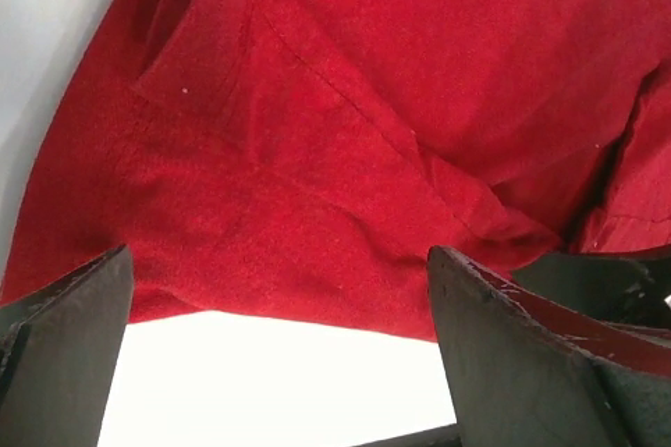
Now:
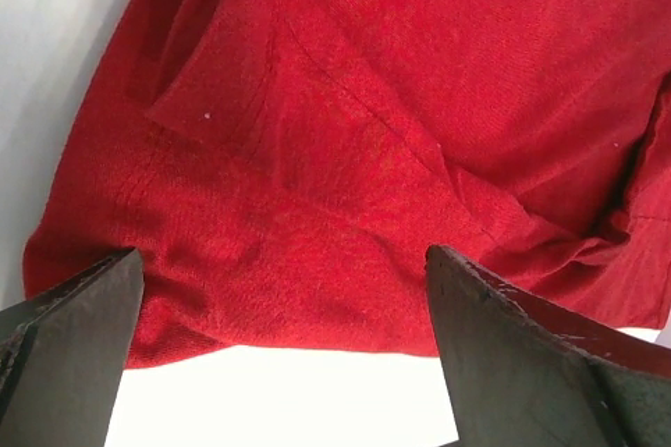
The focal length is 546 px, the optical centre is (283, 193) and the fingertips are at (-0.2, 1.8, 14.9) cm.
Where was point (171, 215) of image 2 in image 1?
[154, 184]
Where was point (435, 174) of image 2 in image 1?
[405, 159]
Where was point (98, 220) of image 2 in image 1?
[84, 188]
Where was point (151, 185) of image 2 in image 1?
[134, 155]
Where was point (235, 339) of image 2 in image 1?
[213, 305]
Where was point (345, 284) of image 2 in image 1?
[322, 259]
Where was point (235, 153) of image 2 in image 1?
[210, 126]
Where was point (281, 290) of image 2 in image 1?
[260, 263]
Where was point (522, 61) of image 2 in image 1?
[496, 57]
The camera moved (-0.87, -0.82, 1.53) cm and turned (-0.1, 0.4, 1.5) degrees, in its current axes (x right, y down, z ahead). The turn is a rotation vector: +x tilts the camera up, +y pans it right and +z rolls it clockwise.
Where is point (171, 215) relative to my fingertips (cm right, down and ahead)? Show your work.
Same point in image 1: (154, 184)
Lens distortion: small
With the camera's turn undone = (154, 184) rotated by (0.1, -0.4, -1.5) degrees = (150, 186)
Disparity in y = 186 - 215 = -29 px
Pixels from centre = 186 - 193 = -7 px
Depth = (focal length * move down - pixels from centre * move ahead) / disparity = (546 * (-0.82) - (-7) * 1.53) / (-29) = (-447.72 - (-10.71)) / (-29) = -437.01 / (-29) = 15.1 cm
Right of the camera = (x - centre x) * depth / focal length = (171 - 283) * 15.1 / 546 = -3.1 cm
Down from the camera = (y - centre y) * depth / focal length = (215 - 193) * 15.1 / 546 = 0.6 cm
Offset = (right, down, depth) - fingertips = (-3.1, 0.6, 15.1) - (-0.2, 1.8, 14.9) = (-2.9, -1.2, 0.2) cm
If I closed now, would that point be between the fingertips? maybe
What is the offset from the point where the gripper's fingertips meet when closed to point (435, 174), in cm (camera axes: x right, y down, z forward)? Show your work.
Same point in image 1: (405, 159)
Lens distortion: small
With the camera's turn undone = (405, 159) rotated by (0.1, -0.4, -1.5) degrees = (400, 155)
Disparity in x = 400 - 435 = -35 px
Pixels from centre = 400 - 283 = 117 px
Depth = (focal length * move right - pixels from centre * move ahead) / disparity = (546 * (-0.87) - 117 * 1.53) / (-35) = (-475.02 - 179.01) / (-35) = -654.03 / (-35) = 18.7 cm
Right of the camera = (x - centre x) * depth / focal length = (435 - 283) * 18.7 / 546 = 5.2 cm
Down from the camera = (y - centre y) * depth / focal length = (174 - 193) * 18.7 / 546 = -0.7 cm
Offset = (right, down, depth) - fingertips = (5.2, -0.7, 18.7) - (-0.2, 1.8, 14.9) = (5.4, -2.5, 3.8) cm
If I closed now, would that point be between the fingertips? no
